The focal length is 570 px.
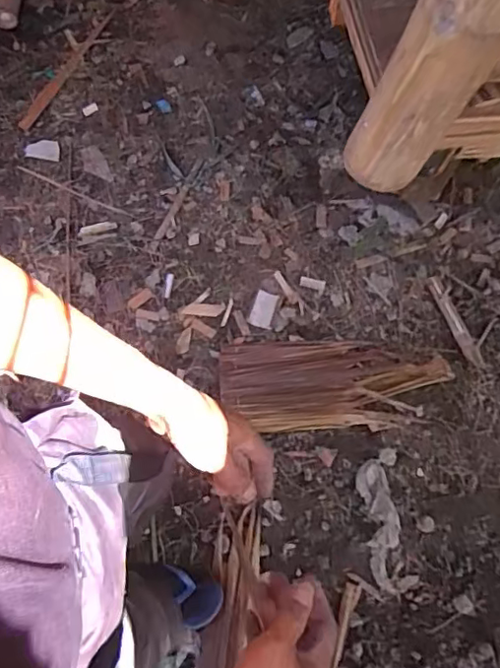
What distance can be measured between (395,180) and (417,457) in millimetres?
833

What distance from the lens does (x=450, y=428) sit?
4.801ft

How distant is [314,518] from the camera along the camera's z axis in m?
1.374

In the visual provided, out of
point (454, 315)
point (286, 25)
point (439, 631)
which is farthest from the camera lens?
point (286, 25)

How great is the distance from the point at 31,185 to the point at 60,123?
0.248 metres

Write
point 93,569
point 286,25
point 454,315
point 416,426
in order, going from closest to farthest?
point 93,569 < point 416,426 < point 454,315 < point 286,25

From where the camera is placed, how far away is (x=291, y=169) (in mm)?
1725

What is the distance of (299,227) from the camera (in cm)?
164.5

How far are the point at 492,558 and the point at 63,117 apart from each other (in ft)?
5.451

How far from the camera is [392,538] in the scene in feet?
4.443

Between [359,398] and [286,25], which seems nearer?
[359,398]

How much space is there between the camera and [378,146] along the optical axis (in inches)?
29.53

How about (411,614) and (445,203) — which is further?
(445,203)

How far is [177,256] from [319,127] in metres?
0.635

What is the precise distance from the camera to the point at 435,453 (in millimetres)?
1443

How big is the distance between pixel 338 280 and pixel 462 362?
0.371 m

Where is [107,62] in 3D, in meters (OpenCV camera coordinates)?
(-0.472, -0.904, 1.793)

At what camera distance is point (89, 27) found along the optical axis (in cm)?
183.3

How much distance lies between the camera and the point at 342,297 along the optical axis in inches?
62.44

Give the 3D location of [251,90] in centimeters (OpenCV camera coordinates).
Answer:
(0.1, -79.1, 180.6)

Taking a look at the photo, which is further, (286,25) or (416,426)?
(286,25)

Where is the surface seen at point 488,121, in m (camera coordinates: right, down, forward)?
(0.306, -0.280, 0.770)

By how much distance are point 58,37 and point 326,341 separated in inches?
53.33
